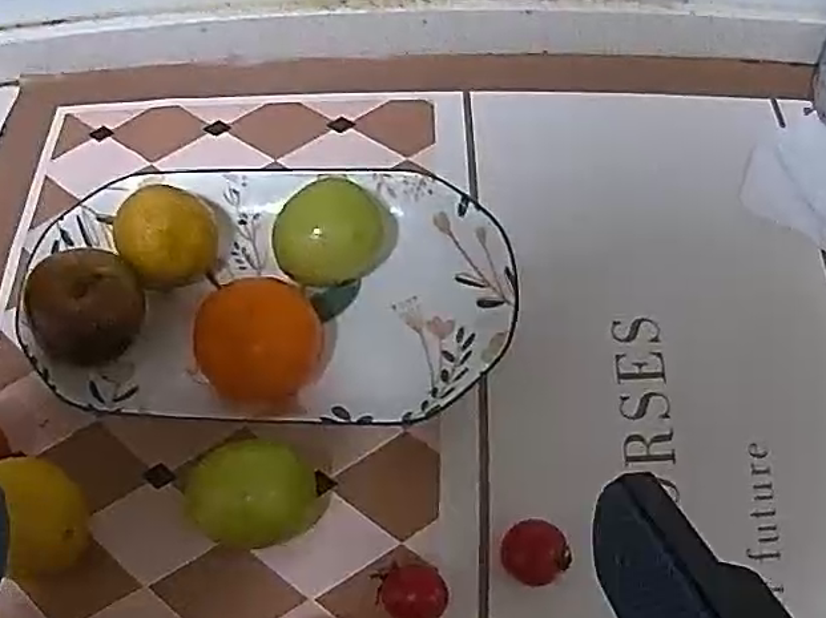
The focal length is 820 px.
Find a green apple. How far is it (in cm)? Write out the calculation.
Position in the image: (248, 496)
Edge pixels: (189, 513), (314, 473)
Apparent size = sqrt((314 - 189)**2 + (513 - 473)**2) = 131 px
True size ~ 6.0 cm
Distance = focal length * true size / apparent size = 820 * 6.0 / 131 = 37.6 cm
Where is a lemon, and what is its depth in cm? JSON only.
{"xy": [48, 515], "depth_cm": 35.7}
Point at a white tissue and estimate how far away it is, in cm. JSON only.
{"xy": [817, 185], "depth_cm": 44.5}
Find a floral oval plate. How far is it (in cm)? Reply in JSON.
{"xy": [418, 335], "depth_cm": 43.4}
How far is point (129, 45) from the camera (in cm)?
56.9
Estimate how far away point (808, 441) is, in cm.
37.4
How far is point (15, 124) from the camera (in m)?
0.575
